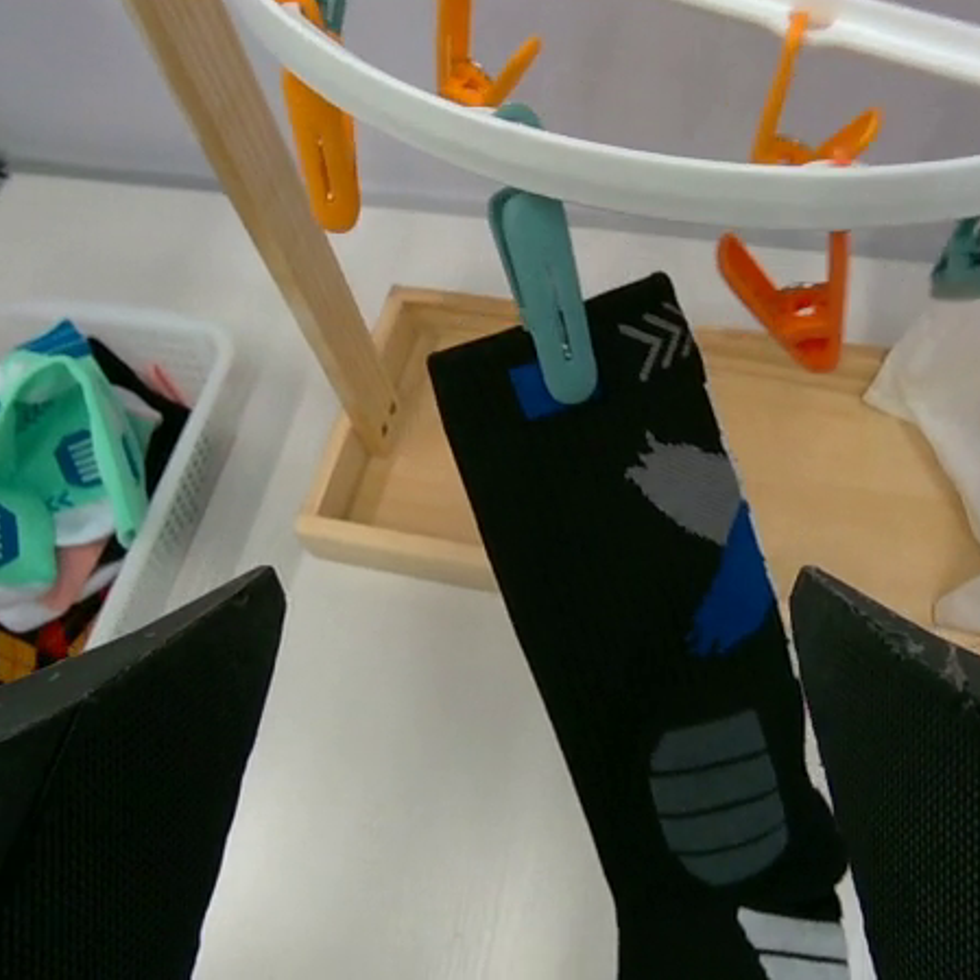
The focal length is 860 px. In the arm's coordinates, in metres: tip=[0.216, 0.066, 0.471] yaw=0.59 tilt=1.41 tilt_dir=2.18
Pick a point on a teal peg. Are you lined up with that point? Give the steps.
Teal peg: at (551, 293)
Where the gripper would land, going straight down: (575, 750)
Error right in the image: about 0.001 m
Error up in the image: about 0.091 m
Image right, in the arm's axes = (cos(yaw), sin(yaw)) = (cos(0.59), sin(0.59)) = (0.831, 0.556)
Image up, in the arm's axes = (-sin(yaw), cos(yaw)) = (-0.556, 0.831)
Move = error right * image right + error up * image up = 0.001 * (0.831, 0.556) + 0.091 * (-0.556, 0.831) = (-0.050, 0.076) m
Target = tip + move = (0.216, 0.066) + (-0.050, 0.076) = (0.166, 0.142) m
Distance to move = sqrt((-0.050)^2 + 0.076^2) = 0.091 m
Lined up (within 0.02 m)? 0.091 >= 0.02, so no
